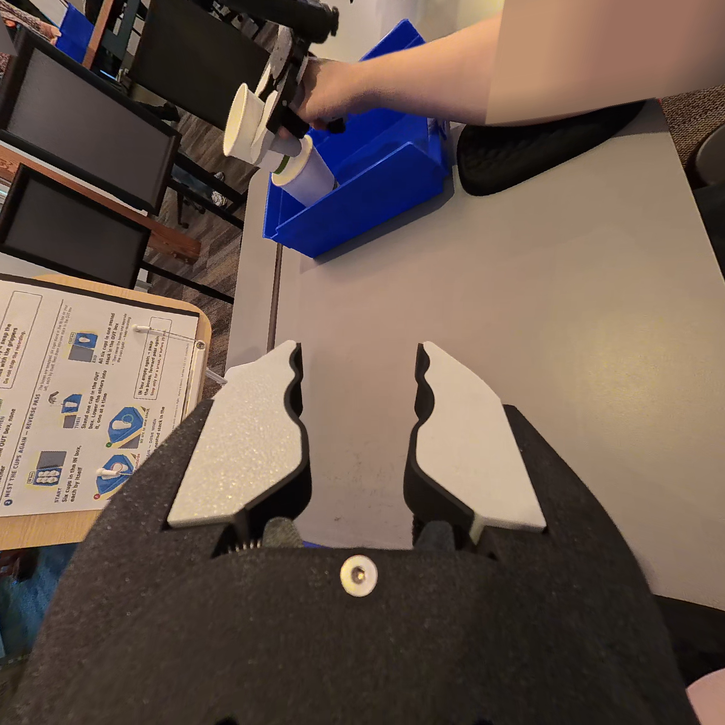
<question>What's the as-the-crow-flies distance from the spot at pixel (168, 454) to the spot at pixel (247, 484) (metres)? Tell me briefly.</question>
<answer>Roughly 0.023 m in a straight line.</answer>
<question>Tell me how far into the scene the spot at pixel (176, 5) sits, measured from the camera. Measure in metres. Tell me briefly.</question>
<answer>1.015 m.</answer>
<question>At what distance from the camera does the spot at pixel (412, 104) appear (metres)? Tell me briefly.</question>
<answer>0.359 m, roughly.</answer>
<question>Quick check: how far is the spot at pixel (629, 448) from the spot at pixel (164, 62) (metres)? Tell me briefly.</question>
<answer>It comes to 1.493 m.</answer>
<question>How much farther from the camera is the spot at pixel (164, 62) than the spot at pixel (247, 484) (metres)? Tell me briefly.</question>
<answer>About 0.888 m further away.</answer>
<question>So how far away from us is the spot at pixel (608, 508) in this picture (metres)? Tell me briefly.</question>
<answer>Close to 0.251 m.</answer>
<question>Need depth of the spot at pixel (629, 448) from the camera. Measure in metres. Tell me briefly.</question>
<answer>Depth: 0.251 m.</answer>
